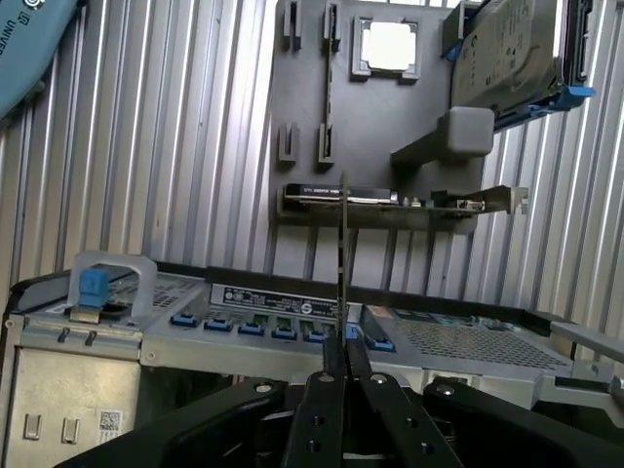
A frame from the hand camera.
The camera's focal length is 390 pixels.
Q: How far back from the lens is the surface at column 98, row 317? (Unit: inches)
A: Depth: 8.2 in.
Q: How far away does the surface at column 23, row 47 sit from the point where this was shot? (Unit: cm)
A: The surface at column 23, row 47 sits about 31.8 cm away.
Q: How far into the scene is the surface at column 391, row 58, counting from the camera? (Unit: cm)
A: Approximately 35.1 cm.
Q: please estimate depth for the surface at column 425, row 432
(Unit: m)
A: About 0.079 m.
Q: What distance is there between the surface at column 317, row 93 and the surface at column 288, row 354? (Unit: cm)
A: Around 25.3 cm, point to point.
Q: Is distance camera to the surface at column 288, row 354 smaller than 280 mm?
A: Yes.
